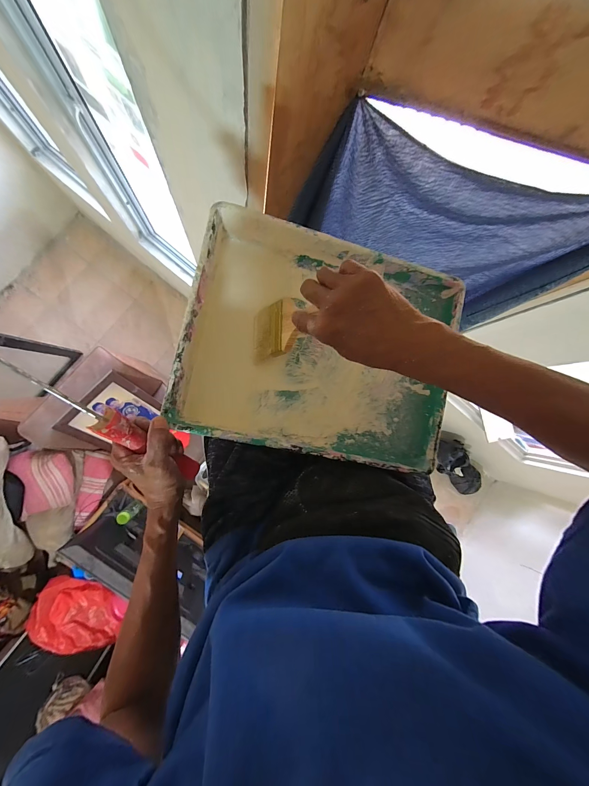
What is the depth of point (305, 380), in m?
0.354
